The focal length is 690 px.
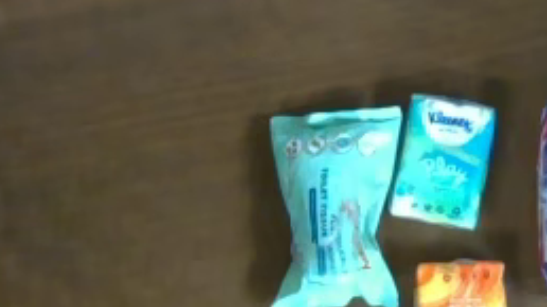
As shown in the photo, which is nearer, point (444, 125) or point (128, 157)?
point (444, 125)

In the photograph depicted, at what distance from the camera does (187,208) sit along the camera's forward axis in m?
0.449

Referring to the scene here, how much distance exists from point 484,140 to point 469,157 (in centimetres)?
1.4

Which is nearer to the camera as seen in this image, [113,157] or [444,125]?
[444,125]

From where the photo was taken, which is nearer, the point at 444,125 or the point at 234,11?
the point at 444,125

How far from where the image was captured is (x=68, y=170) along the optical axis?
0.465 m

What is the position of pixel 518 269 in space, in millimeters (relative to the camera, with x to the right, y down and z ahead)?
(152, 72, 408)

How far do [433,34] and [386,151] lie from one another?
0.096 meters

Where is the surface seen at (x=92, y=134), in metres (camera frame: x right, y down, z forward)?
(-0.109, -0.010, 0.467)

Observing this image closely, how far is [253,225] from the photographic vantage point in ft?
1.445

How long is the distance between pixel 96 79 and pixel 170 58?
0.048m

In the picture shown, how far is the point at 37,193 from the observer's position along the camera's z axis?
0.465 meters

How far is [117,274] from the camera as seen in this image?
1.467 feet

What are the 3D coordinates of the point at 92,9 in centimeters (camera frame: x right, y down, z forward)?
(-11.0, -8.9, 48.4)

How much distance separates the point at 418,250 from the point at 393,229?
0.021 m

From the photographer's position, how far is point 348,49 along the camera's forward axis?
45.4cm

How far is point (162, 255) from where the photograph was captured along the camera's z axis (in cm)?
44.5

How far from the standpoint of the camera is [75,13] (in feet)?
1.592

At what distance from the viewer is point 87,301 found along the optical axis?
0.447 meters

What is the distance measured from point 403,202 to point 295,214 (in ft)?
0.208

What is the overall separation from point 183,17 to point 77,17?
6.6 cm
